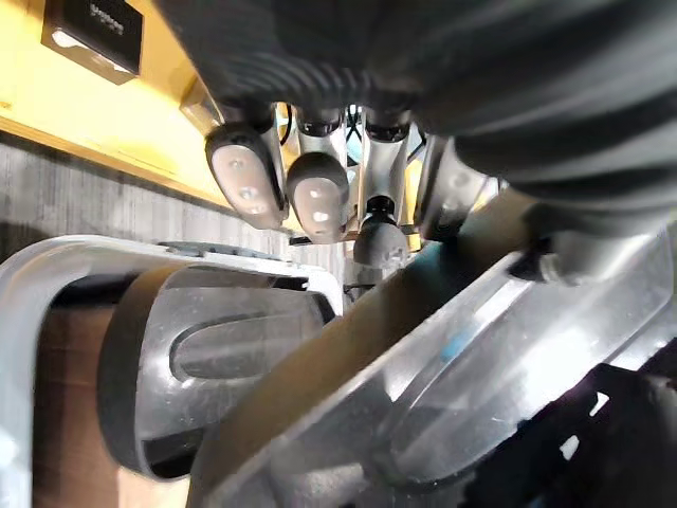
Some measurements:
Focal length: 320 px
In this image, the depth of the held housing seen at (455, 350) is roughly 12.1 cm.
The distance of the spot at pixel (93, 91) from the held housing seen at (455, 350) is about 60.7 cm.
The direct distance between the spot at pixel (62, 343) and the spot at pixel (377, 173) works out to 23.4 cm.
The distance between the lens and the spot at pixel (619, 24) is 3.9 cm.
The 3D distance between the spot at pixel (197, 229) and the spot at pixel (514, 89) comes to 93.8 cm.
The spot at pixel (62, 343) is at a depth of 20.8 cm.
